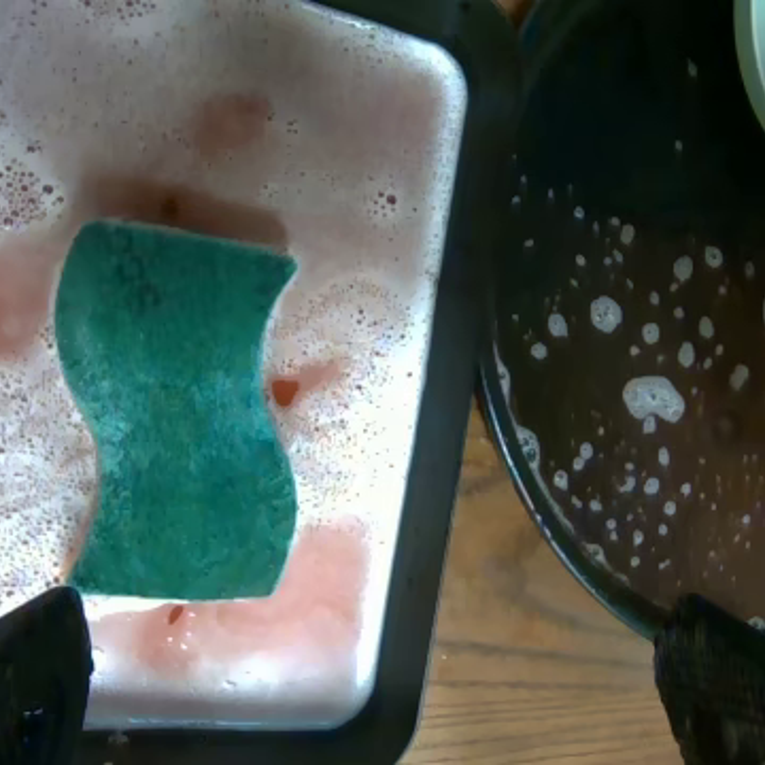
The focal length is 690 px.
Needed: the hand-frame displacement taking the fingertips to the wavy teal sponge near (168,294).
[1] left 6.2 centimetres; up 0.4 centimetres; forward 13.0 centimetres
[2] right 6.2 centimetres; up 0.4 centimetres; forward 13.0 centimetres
[1]
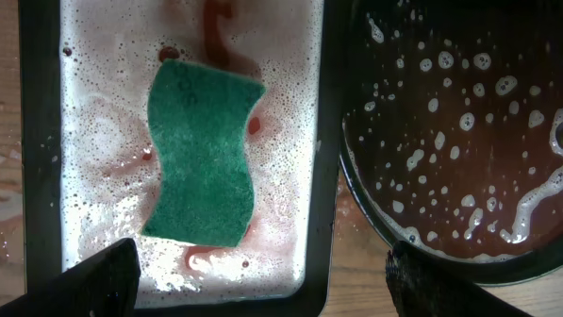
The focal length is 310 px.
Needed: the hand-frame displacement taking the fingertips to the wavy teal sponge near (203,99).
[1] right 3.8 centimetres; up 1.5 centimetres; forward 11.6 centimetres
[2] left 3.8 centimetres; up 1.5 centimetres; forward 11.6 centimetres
[2]
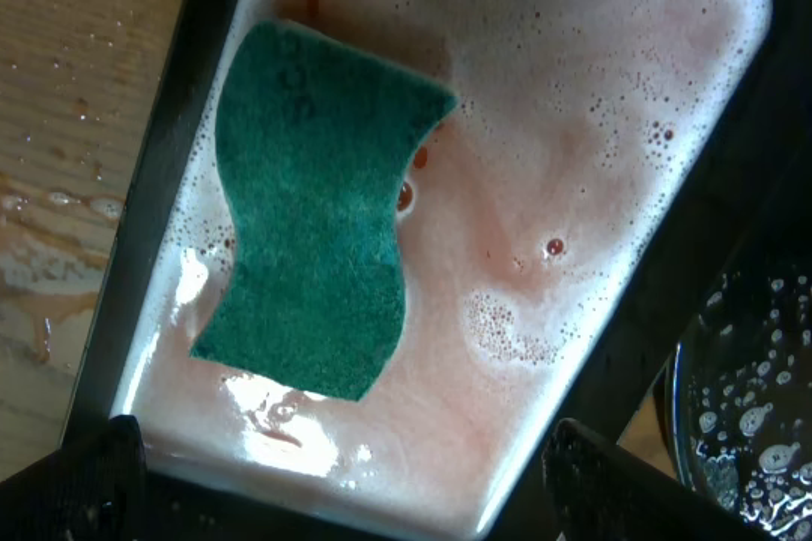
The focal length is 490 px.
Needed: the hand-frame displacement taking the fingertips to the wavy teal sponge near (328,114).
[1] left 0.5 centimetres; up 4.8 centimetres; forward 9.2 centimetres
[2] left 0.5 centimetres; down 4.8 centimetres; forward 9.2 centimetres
[1]
